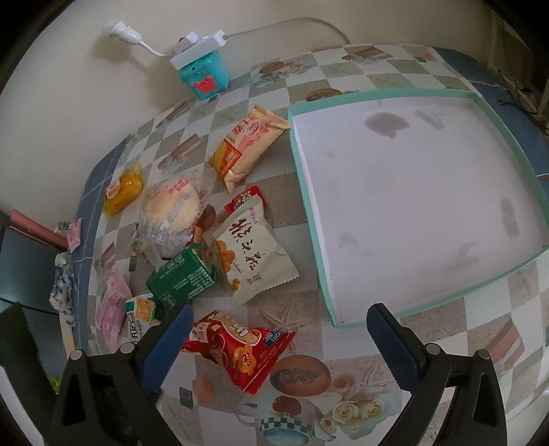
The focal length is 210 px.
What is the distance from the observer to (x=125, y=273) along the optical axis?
0.261 meters

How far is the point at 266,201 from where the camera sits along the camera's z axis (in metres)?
0.216

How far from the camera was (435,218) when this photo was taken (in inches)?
6.04

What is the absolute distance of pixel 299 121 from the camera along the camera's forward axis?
0.226 m

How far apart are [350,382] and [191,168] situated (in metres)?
0.321

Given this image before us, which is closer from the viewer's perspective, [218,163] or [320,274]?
[320,274]

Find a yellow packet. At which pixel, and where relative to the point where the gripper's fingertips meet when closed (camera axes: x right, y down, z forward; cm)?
(124,189), offset (-26.1, -12.5, 14.9)

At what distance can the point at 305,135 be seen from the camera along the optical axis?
225 millimetres

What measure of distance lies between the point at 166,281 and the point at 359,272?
0.579 ft

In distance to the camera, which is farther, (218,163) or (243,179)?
(243,179)

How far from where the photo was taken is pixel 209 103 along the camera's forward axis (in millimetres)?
334

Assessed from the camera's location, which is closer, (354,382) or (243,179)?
(354,382)

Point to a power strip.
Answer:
(197, 50)

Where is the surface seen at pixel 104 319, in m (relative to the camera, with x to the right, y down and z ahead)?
(-0.244, 0.109, 0.206)

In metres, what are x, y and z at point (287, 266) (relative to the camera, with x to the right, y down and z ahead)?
(0.008, 0.020, 0.173)

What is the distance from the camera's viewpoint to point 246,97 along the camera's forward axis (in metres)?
0.298

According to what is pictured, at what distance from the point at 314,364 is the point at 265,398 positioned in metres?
0.058

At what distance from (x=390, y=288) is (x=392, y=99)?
0.225m

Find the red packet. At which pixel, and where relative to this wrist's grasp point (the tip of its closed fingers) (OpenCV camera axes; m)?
(237, 347), offset (-0.028, 0.031, -0.007)

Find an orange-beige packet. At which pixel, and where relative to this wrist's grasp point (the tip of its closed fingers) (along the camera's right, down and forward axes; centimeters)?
[247,144], offset (-3.3, -13.8, 7.3)

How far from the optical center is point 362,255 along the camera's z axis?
16.7 centimetres
